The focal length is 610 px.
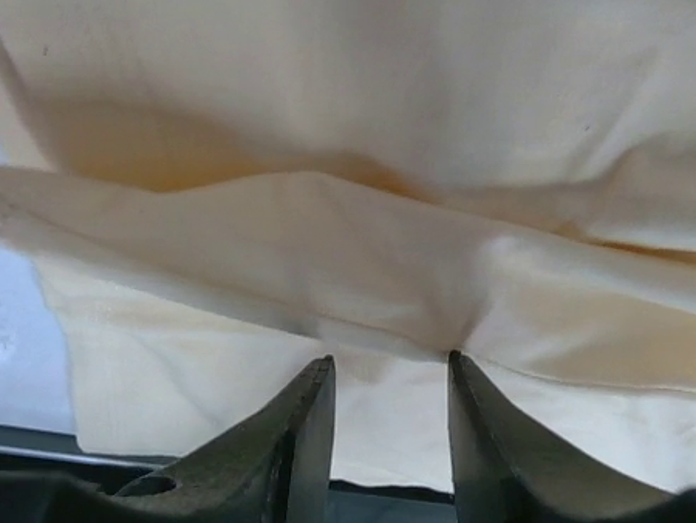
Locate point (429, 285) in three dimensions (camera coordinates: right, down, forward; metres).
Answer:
(0.018, 0.005, 0.136)

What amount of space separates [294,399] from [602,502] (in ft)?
0.201

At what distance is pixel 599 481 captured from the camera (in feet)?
0.238

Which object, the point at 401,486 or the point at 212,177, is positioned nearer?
the point at 212,177

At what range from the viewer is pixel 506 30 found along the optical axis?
0.096 m

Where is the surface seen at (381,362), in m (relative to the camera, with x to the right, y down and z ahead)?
(0.011, 0.034, 0.203)

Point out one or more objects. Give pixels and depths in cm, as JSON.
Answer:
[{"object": "t-shirt", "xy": [402, 107], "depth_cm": 11.2}]

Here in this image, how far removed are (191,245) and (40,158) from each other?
38 mm

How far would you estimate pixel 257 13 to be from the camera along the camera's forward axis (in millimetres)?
102

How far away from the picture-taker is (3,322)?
21.9cm

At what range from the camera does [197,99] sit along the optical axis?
119 mm

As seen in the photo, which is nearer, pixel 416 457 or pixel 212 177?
pixel 212 177

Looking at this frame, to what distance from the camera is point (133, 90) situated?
0.385 ft

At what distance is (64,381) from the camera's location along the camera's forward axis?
0.261m

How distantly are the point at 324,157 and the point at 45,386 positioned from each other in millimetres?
201

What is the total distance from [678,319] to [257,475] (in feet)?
0.392

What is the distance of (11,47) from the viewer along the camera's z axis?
0.111m

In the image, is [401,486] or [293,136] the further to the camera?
[401,486]
